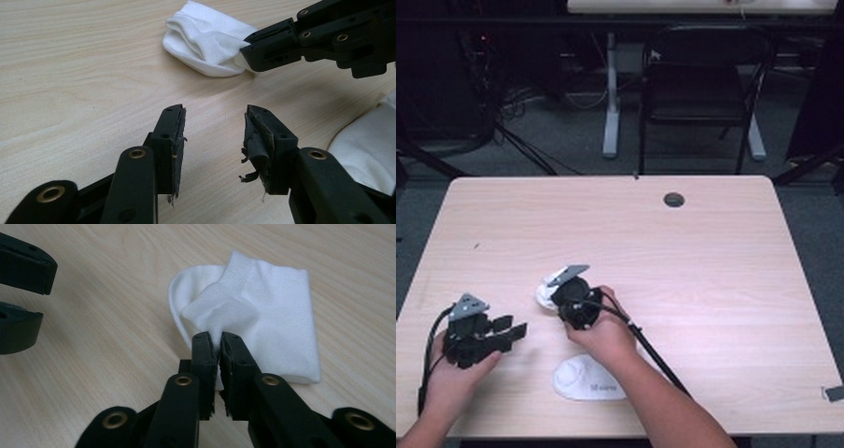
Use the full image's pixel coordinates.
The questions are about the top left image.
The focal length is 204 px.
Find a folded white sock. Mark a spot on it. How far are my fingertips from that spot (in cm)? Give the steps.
Where the fingertips would meet: at (215, 125), depth: about 11.4 cm
Folded white sock: at (205, 42), depth: about 16.2 cm
Ahead = object depth - fingertip depth = 16.2 - 11.4 = 4.8 cm
Right of the fingertips: about -0.3 cm
Down from the fingertips: about -6.3 cm
Straight-line distance = sqrt(ahead^2 + right^2 + down^2) = sqrt(4.8^2 + (-0.3)^2 + (-6.3)^2) = 7.9 cm
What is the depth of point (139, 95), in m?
0.152
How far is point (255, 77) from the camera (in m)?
0.188
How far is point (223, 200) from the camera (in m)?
0.126
